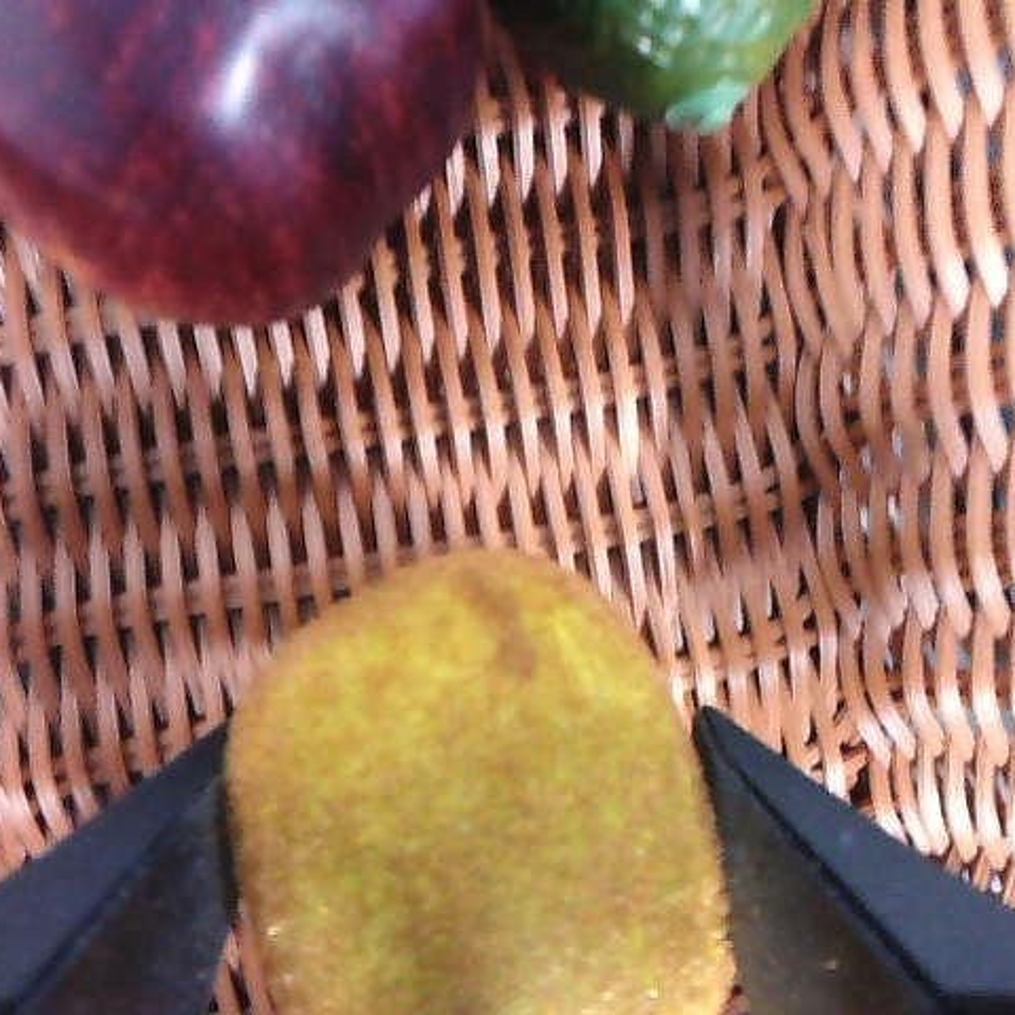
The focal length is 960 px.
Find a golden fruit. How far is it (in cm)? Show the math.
Location: (472, 783)
Edges: (227, 782), (705, 782)
Apparent size = 705 - 227 = 478 px
True size ≈ 5.1 cm
Depth = focal length · true size / apparent size = 960 · 5.1 / 478 = 10.2 cm
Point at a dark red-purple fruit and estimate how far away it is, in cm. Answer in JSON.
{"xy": [187, 149], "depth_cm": 9.4}
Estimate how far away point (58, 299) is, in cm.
14.5
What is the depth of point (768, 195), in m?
0.14
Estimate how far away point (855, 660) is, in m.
0.15
